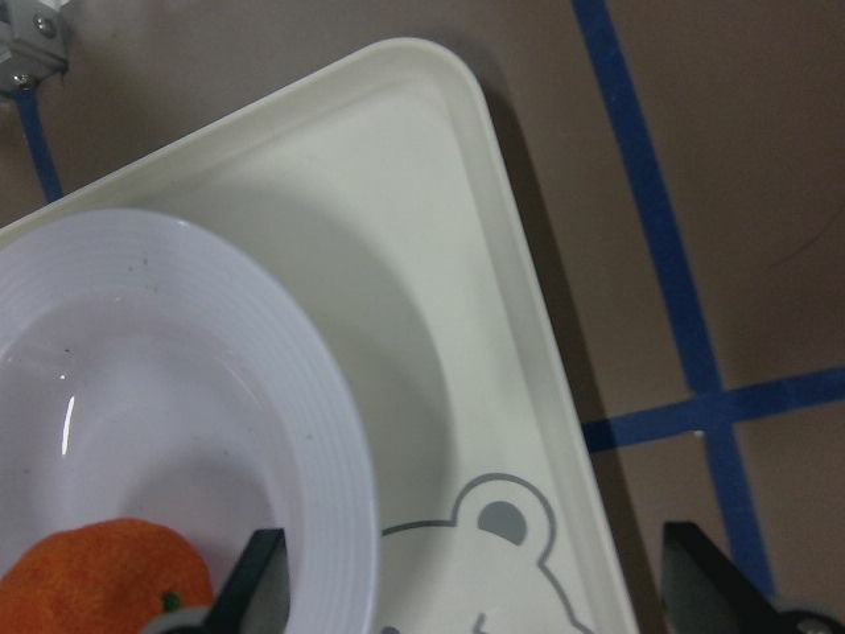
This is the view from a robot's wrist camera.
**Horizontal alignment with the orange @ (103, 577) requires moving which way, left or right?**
Left

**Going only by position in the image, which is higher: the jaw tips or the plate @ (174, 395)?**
The plate @ (174, 395)

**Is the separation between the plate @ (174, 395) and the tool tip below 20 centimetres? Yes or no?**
Yes

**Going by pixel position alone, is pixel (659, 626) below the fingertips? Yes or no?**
Yes

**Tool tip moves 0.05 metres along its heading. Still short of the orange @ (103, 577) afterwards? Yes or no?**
No

